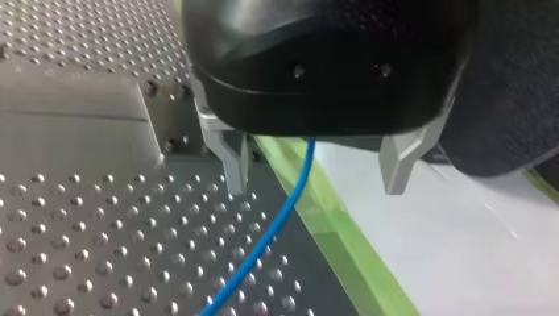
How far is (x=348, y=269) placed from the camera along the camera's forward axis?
0.289m

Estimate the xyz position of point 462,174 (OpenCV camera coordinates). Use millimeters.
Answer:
(215, 5, 486)

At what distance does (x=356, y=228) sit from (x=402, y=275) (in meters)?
0.050

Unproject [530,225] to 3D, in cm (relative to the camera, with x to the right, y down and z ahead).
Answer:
(27.7, 6.2, 45.1)

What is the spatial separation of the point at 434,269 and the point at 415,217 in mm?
60

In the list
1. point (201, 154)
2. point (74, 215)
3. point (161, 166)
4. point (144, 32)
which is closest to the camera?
point (74, 215)

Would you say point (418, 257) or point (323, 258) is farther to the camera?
point (418, 257)

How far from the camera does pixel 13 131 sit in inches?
10.52

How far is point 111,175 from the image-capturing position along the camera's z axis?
0.270 m

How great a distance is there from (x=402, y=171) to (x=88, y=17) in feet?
1.318

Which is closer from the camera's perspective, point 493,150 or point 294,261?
point 294,261

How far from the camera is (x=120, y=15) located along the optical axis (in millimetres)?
456

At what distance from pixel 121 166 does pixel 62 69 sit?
0.125 meters

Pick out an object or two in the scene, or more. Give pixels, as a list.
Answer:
- blue cable (277, 223)

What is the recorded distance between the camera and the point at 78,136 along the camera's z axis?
28.7cm

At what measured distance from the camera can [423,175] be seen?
443 mm

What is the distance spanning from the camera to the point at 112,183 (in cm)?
26.5

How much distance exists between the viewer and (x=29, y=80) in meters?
0.311
